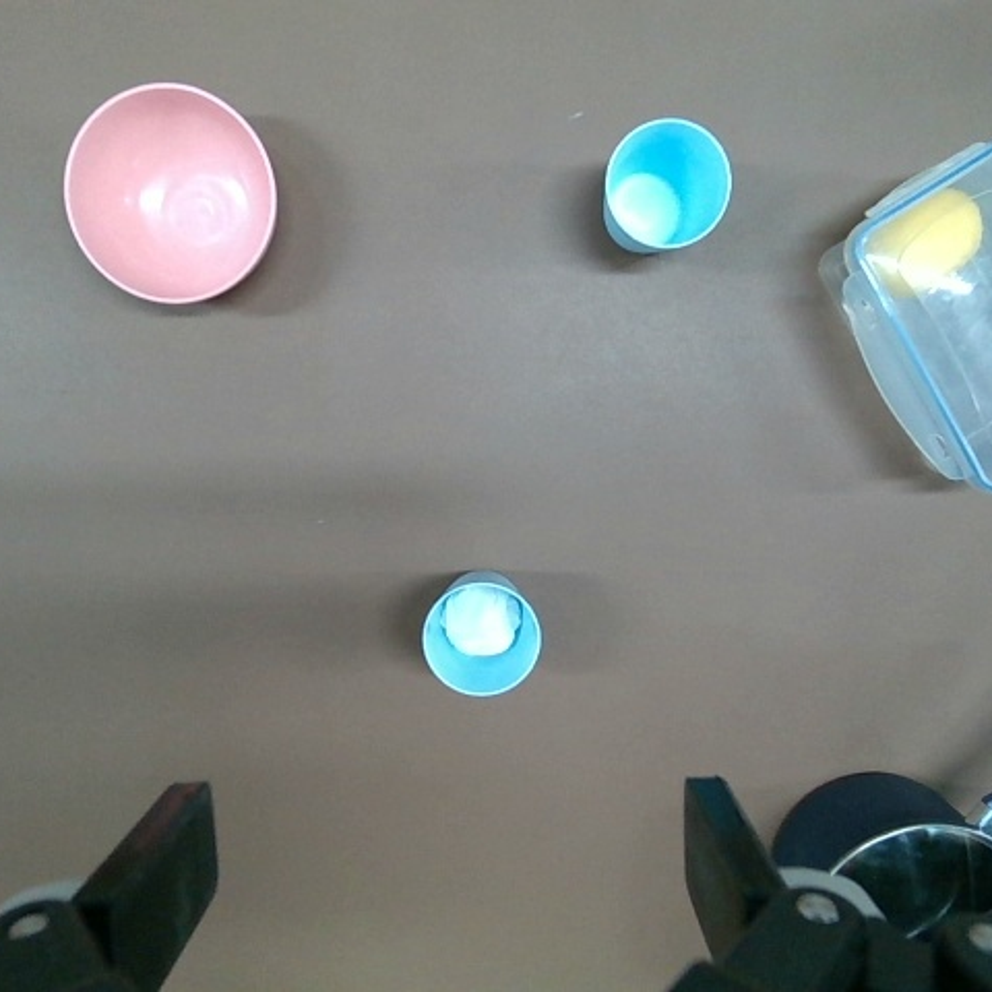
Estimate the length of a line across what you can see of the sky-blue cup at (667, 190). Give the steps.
Actual span ~ 8.9 cm
Edge pixels: (667, 118), (667, 249)
Apparent span = 249 - 118 = 131 px
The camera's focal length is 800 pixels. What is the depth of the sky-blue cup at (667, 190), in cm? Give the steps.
Distance from the camera = focal length * actual span / apparent span = 800 * 8.9 / 131 = 54.4 cm
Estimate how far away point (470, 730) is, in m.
0.612
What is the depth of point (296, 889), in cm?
62.9
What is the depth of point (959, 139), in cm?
55.6
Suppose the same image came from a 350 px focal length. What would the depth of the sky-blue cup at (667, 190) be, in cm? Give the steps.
Distance from the camera = focal length * actual span / apparent span = 350 * 8.9 / 131 = 23.8 cm
